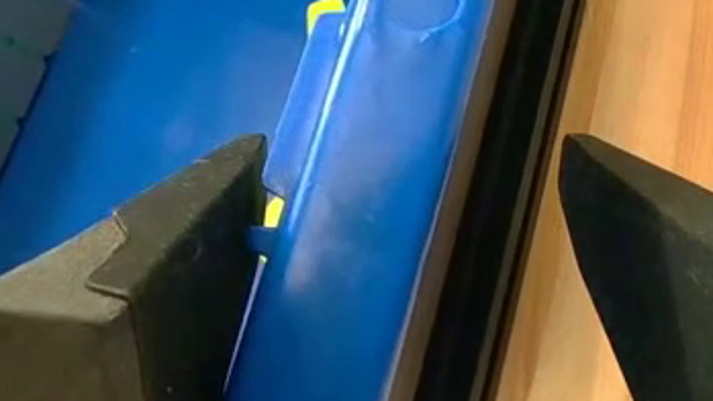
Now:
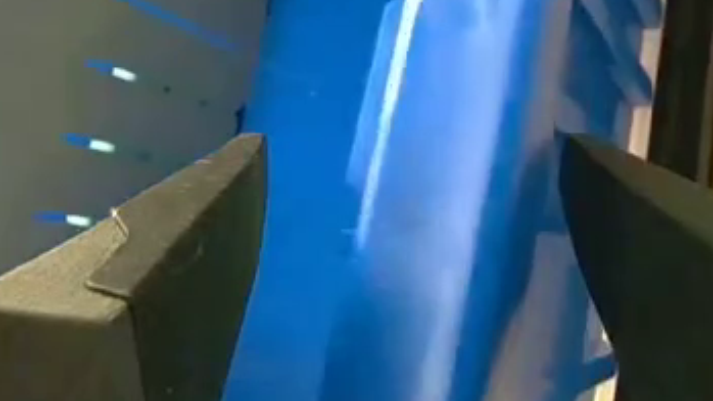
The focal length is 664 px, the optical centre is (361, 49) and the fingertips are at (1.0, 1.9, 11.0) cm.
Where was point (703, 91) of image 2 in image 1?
[542, 83]
